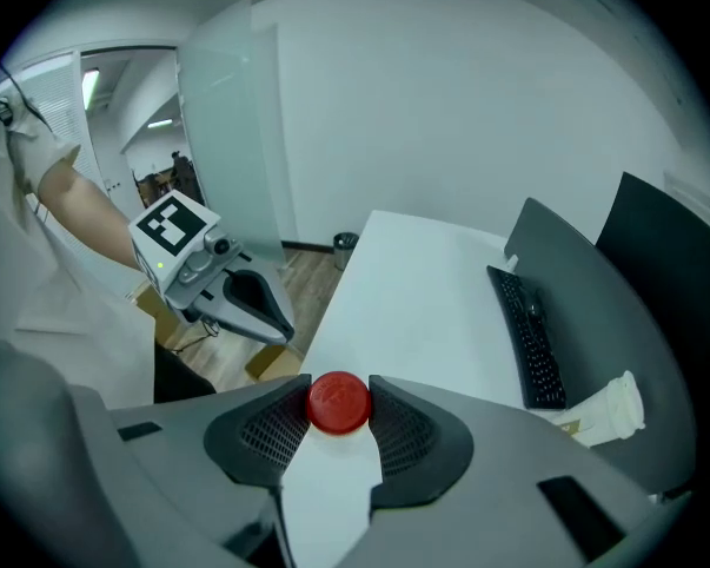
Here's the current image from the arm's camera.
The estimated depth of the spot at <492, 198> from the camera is 116 cm.
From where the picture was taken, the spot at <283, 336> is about 17 cm away.
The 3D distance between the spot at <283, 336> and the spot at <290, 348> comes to 95 cm.
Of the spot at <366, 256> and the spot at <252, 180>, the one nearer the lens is the spot at <366, 256>.
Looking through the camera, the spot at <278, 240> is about 159 cm away.
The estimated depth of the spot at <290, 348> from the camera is 100 cm.
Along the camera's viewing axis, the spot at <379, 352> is 33 cm out.
